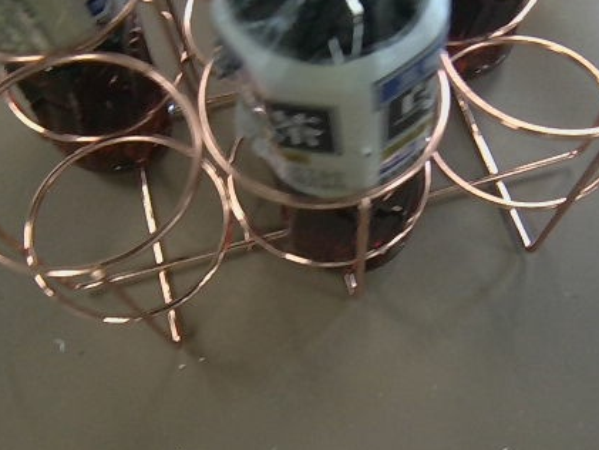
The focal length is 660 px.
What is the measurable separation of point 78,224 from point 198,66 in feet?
0.358

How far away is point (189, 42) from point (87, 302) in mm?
153

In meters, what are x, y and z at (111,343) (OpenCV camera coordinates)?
(-0.090, 0.057, 0.317)

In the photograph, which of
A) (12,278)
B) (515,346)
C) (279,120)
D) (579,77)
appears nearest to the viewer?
(279,120)

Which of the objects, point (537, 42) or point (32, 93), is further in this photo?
point (537, 42)

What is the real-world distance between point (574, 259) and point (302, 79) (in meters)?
0.212

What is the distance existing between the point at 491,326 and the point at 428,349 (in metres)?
0.032

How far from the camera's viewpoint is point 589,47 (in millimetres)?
368

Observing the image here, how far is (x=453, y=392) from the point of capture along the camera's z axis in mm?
299

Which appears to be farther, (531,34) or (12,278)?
(531,34)

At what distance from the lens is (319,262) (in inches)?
10.49

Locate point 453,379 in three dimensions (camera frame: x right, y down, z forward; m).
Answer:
(0.071, 0.071, 0.301)

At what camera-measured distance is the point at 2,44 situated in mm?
243

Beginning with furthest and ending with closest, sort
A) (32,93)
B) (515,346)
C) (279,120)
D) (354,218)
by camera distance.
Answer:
(515,346), (32,93), (354,218), (279,120)

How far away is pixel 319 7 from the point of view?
156 millimetres

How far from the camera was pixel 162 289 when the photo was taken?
324 mm

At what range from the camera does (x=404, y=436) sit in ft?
0.958

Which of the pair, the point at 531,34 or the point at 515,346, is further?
the point at 531,34

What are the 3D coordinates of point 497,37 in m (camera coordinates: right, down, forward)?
(0.094, -0.089, 0.320)

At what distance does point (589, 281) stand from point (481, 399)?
0.080 metres

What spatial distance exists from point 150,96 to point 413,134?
0.153m

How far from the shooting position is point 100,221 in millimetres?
344

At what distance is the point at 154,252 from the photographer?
0.333m
